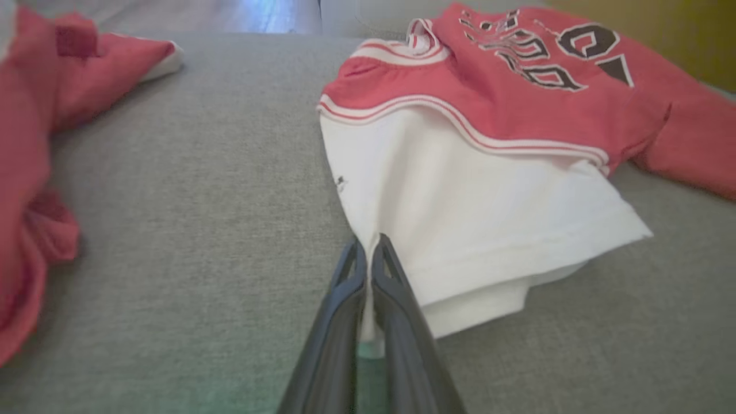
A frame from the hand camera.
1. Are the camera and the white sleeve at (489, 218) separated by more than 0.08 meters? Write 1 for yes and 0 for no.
1
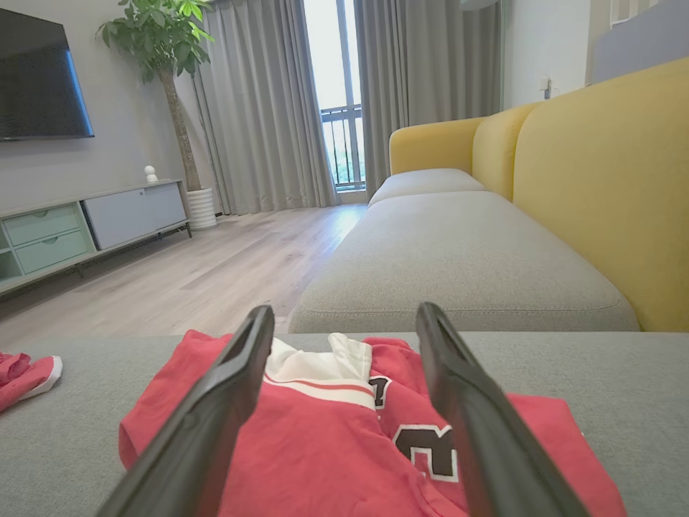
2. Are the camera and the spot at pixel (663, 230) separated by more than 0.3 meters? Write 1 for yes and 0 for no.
1
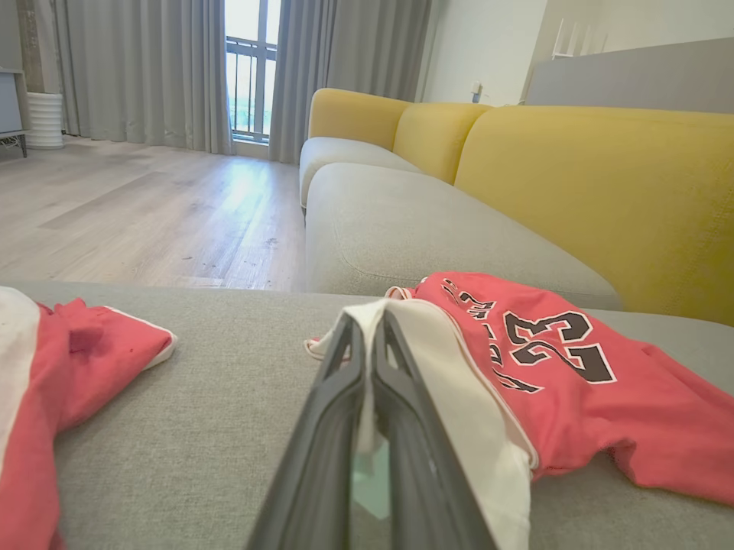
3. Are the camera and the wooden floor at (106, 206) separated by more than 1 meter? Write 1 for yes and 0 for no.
1
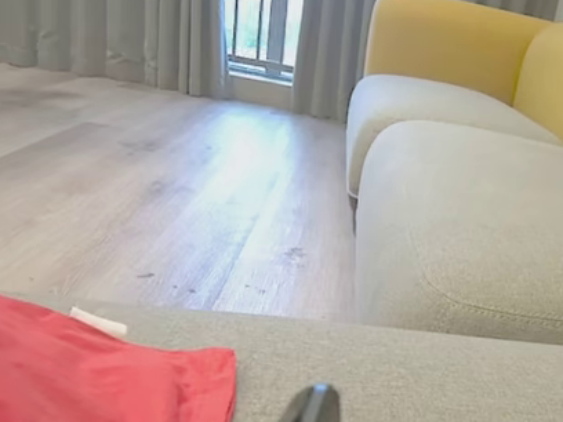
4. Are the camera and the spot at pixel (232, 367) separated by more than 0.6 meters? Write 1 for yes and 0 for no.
0
